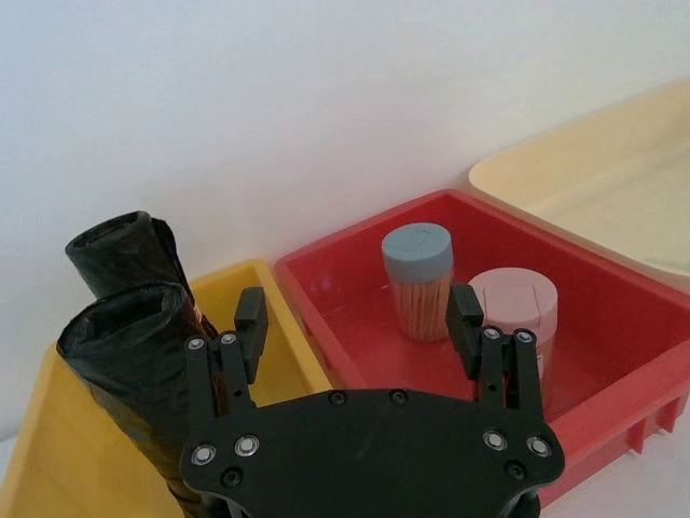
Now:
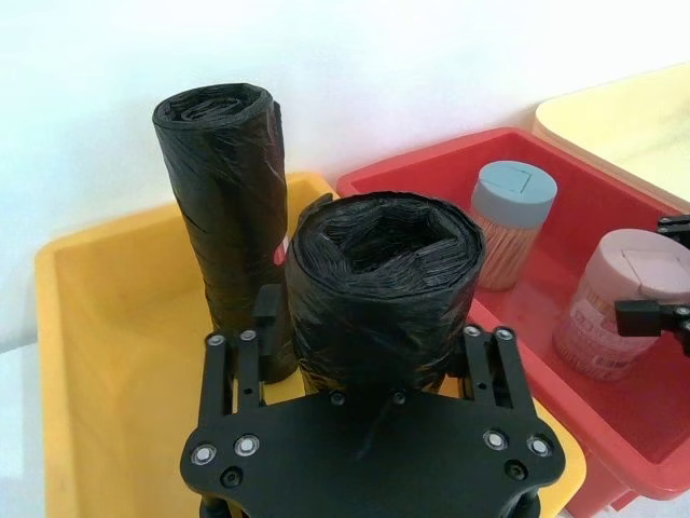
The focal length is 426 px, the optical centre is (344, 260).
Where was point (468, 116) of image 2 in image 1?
[401, 187]
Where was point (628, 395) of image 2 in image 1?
hidden
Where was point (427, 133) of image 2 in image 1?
[361, 208]
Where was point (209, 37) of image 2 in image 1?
[143, 176]
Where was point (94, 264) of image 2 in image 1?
hidden
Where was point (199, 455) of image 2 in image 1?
on the gripper
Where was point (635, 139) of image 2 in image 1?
[611, 173]
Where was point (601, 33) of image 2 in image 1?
[522, 92]
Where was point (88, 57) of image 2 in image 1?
[59, 208]
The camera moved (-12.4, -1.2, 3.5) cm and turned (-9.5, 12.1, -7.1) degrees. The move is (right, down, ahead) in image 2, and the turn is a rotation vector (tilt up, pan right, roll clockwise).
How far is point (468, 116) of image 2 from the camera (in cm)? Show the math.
Match in image 1: (401, 187)
Lens distortion: small
Without the rotation = (401, 187) rotated by (9.5, -12.1, 7.1) degrees = (325, 115)
Shift in x = 325 − 468 = -143 px
Pixels from centre = 325 − 344 = -19 px
Depth = (focal length × move right − pixels from centre × move ahead) / shift = (426 × (-12.4) − (-19) × 3.5) / (-143) = (-5282.4 − (-66.5)) / (-143) = -5215.9 / (-143) = 36.5 cm
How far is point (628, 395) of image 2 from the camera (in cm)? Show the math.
Match in image 1: hidden, so can't triangulate
Depth by eye ≈ 26.2 cm
